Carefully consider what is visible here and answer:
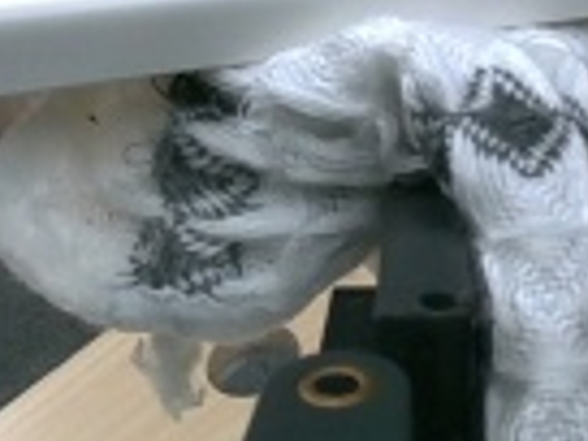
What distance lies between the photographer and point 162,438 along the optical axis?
1.568 feet

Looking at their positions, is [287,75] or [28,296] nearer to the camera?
[287,75]

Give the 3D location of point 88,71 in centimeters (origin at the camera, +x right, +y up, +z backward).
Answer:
(-1.8, 1.4, -8.8)

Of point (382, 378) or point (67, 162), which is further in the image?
point (67, 162)

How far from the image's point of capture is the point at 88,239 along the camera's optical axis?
0.102 meters

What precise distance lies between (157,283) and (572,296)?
0.044 m

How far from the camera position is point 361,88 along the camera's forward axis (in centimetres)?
8.9

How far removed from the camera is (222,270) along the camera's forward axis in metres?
0.100

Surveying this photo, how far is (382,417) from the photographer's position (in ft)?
0.220

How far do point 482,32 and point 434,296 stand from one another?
0.028m

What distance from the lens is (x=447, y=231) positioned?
0.288ft

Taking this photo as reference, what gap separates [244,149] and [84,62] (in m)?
0.017

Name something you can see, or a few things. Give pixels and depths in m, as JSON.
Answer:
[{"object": "white cloth", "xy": [516, 278], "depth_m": 0.081}]

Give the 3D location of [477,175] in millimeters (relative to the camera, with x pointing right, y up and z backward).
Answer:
(17, 4, -84)

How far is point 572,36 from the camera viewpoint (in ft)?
0.307

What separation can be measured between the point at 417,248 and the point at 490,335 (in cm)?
1.1

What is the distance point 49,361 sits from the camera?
1470mm

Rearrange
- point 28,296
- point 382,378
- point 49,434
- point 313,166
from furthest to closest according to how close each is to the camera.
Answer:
1. point 28,296
2. point 49,434
3. point 313,166
4. point 382,378
